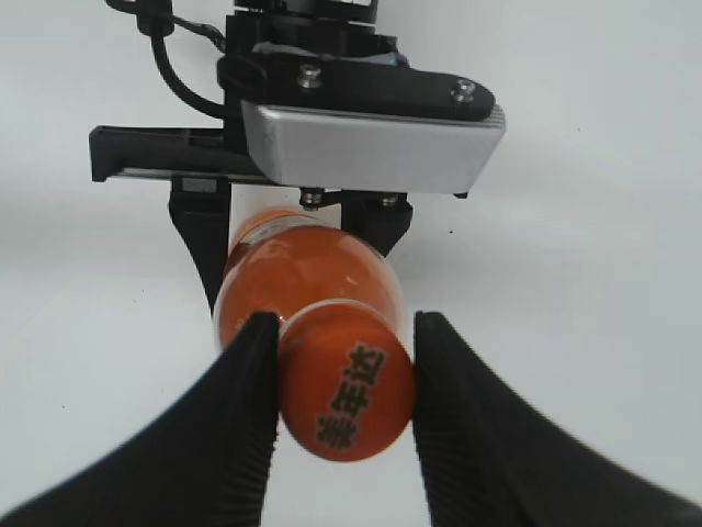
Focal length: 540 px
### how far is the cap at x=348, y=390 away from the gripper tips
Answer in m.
0.010

